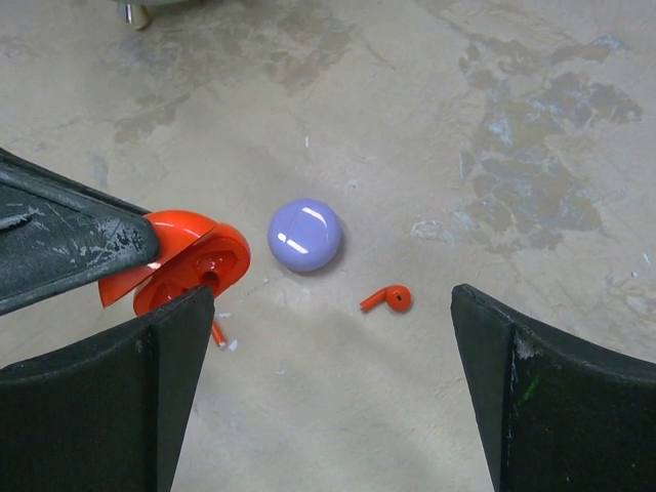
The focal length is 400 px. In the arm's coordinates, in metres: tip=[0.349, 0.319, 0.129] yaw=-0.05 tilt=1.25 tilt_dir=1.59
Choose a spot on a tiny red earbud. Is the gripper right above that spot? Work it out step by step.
Tiny red earbud: at (397, 296)
Going straight down, the gripper lands at: (367, 336)
Gap right in the picture ≈ 0.020 m
Gap up in the picture ≈ 0.022 m
Picture right, in the arm's axes = (cos(yaw), sin(yaw)) = (cos(-0.05), sin(-0.05)) = (0.999, -0.050)
Picture up, in the arm's axes = (-sin(yaw), cos(yaw)) = (0.050, 0.999)
Move = gap right × picture right + gap up × picture up = 0.020 × (0.999, -0.050) + 0.022 × (0.050, 0.999) = (0.021, 0.021) m
New position = tip + move = (0.349, 0.319) + (0.021, 0.021) = (0.370, 0.340) m
Distance to move = √(0.021² + 0.021²) = 0.030 m
Lined up (within 0.02 m)? 0.030 ≥ 0.02, so no
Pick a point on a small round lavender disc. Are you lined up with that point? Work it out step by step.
Small round lavender disc: at (303, 230)
Going straight down, the gripper lands at: (367, 336)
Gap right in the picture ≈ -0.036 m
Gap up in the picture ≈ 0.066 m
Picture right, in the arm's axes = (cos(yaw), sin(yaw)) = (cos(-0.05), sin(-0.05)) = (0.999, -0.050)
Picture up, in the arm's axes = (-sin(yaw), cos(yaw)) = (0.050, 0.999)
Move = gap right × picture right + gap up × picture up = -0.036 × (0.999, -0.050) + 0.066 × (0.050, 0.999) = (-0.033, 0.068) m
New position = tip + move = (0.349, 0.319) + (-0.033, 0.068) = (0.316, 0.387) m
Distance to move = √((-0.033)² + 0.068²) = 0.076 m
Lined up (within 0.02 m)? 0.076 ≥ 0.02, so no
